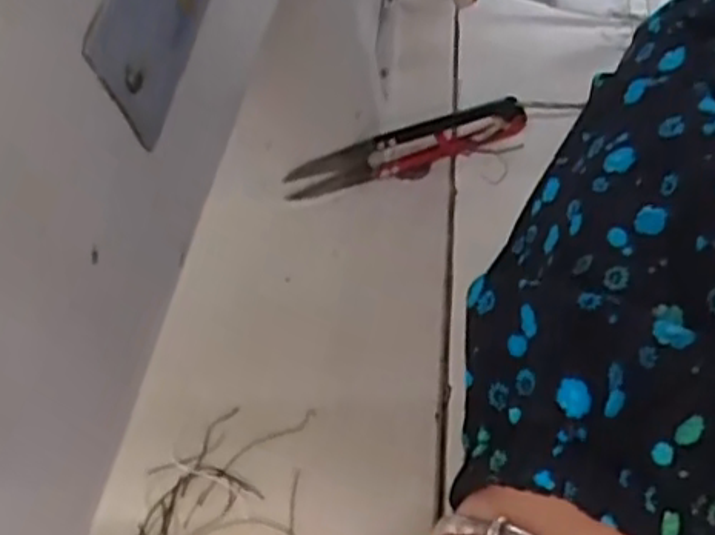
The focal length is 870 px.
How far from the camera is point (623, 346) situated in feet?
0.742

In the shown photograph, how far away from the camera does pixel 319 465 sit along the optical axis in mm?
303

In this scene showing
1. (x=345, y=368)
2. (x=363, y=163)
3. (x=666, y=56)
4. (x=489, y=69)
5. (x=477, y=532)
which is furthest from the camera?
(x=489, y=69)

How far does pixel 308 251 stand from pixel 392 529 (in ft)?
0.400

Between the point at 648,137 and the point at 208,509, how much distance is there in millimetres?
192

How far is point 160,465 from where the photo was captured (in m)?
0.310

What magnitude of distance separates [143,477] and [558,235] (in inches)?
6.56

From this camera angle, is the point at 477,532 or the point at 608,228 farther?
the point at 608,228

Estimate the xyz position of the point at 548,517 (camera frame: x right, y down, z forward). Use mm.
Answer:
(48, 63, 218)

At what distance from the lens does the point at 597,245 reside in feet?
0.860

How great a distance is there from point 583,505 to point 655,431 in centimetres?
2.8

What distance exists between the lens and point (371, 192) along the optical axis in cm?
37.1

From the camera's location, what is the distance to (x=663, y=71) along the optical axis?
294mm

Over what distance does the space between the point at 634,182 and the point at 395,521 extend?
0.136 m

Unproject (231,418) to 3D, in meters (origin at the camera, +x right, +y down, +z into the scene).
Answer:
(-0.046, 0.056, 0.320)

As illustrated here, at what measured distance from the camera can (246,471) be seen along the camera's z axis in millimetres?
305

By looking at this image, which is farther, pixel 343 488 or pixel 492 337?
pixel 343 488

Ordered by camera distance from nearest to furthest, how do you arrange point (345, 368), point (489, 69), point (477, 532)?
point (477, 532) < point (345, 368) < point (489, 69)

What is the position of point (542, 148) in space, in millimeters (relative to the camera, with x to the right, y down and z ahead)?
(81, -53, 382)

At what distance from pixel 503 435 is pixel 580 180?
0.098 metres

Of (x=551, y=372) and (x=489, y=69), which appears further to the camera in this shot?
(x=489, y=69)

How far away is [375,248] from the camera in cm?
36.1

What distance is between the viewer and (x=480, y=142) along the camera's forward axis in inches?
14.85
